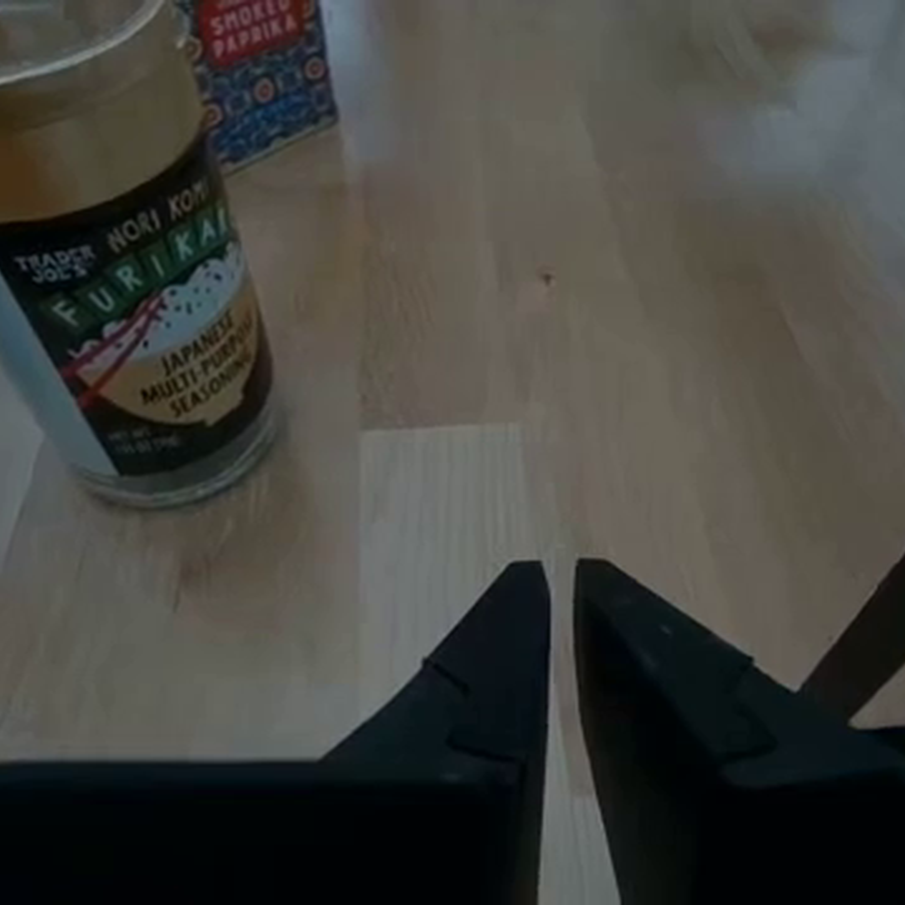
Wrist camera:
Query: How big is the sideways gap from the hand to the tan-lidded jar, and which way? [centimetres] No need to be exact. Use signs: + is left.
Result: +9
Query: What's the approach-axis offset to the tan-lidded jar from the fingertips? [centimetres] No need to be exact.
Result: 5
